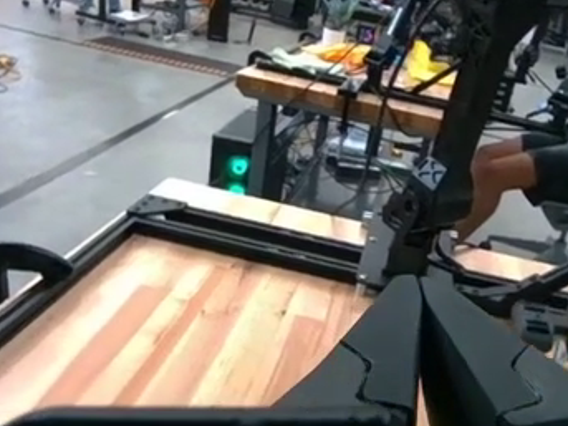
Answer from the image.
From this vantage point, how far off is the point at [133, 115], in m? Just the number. 3.983
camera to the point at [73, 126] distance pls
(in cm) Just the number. 365.1
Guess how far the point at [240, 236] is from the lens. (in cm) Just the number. 76.0
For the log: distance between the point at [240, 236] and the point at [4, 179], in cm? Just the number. 249.2
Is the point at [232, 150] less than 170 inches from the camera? yep
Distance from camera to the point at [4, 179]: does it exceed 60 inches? yep
